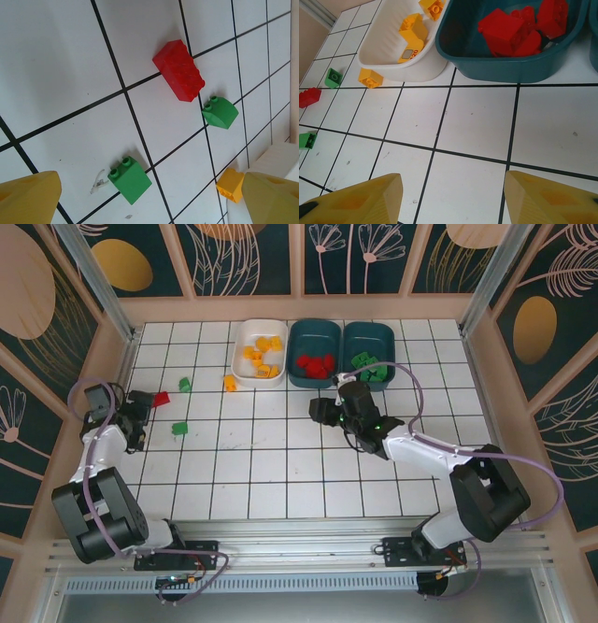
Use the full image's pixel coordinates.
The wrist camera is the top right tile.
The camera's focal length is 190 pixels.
Is the white bin near (407, 70) further left than the gripper is? Write 1 for yes and 0 for no.
1
Would a 110 millimetres advance of the TCP along its approach vector fall short of the white bin near (407, 70)? Write 1 for yes and 0 for no.
1
